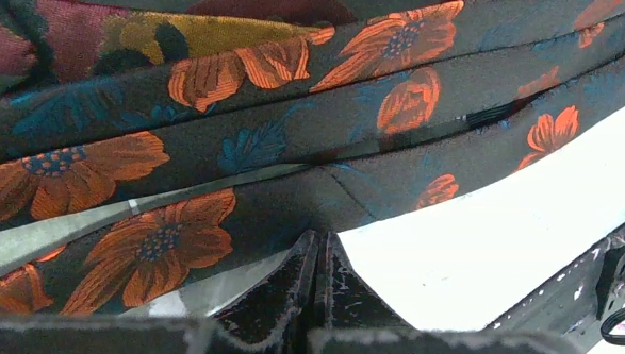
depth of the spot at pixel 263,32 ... 4 inches
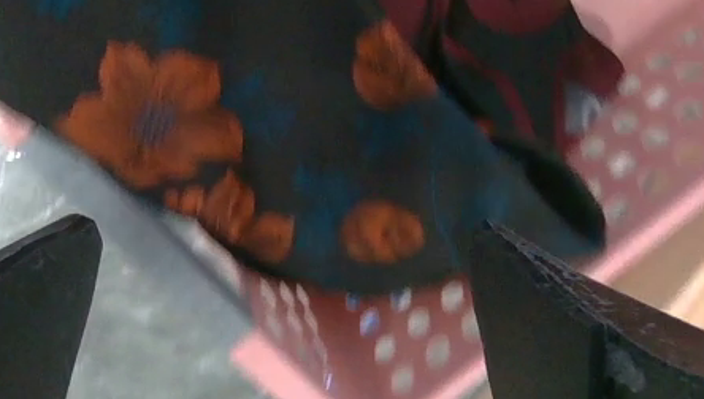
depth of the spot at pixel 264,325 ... 8 inches
